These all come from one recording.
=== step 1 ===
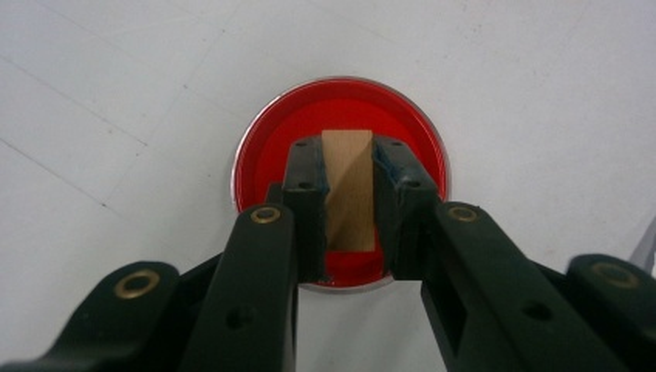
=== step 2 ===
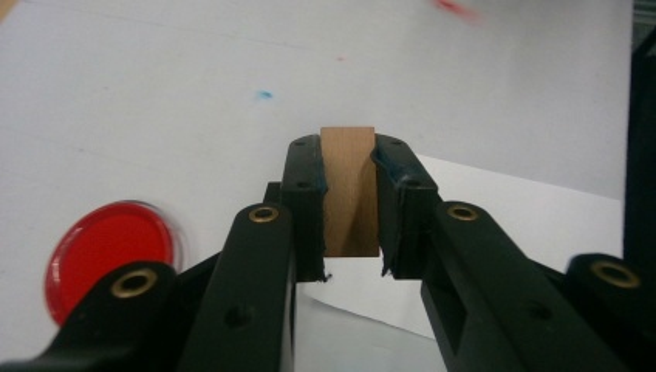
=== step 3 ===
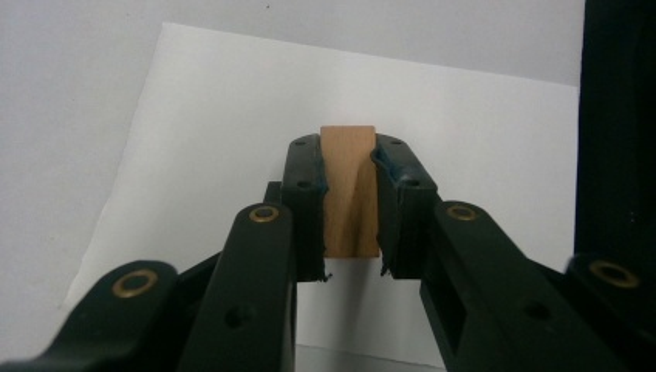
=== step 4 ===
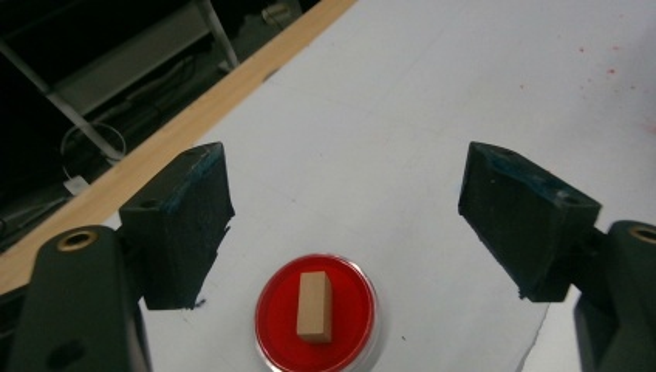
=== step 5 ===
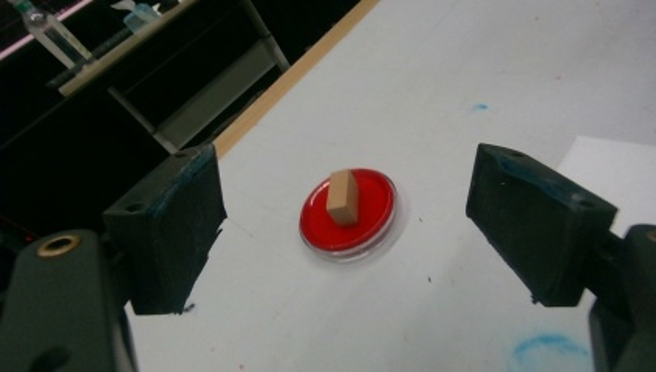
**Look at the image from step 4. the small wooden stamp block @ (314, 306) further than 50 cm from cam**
No

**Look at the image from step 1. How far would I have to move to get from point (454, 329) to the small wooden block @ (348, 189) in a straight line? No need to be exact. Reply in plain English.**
5 cm

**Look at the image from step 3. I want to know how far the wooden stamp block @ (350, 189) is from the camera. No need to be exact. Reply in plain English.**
10 cm, roughly.

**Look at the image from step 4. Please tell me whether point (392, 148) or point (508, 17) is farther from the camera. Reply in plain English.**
Point (508, 17), by depth.

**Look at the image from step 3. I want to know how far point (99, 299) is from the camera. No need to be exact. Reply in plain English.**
Approximately 6 cm.

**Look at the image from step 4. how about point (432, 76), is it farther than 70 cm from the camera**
No

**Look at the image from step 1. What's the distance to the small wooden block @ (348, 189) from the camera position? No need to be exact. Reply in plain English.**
Roughly 10 cm from the viewpoint.

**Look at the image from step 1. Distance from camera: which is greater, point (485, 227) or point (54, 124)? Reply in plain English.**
Point (54, 124) is the more distant one.

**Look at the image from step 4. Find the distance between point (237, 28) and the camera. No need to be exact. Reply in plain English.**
Somewhere near 177 cm.

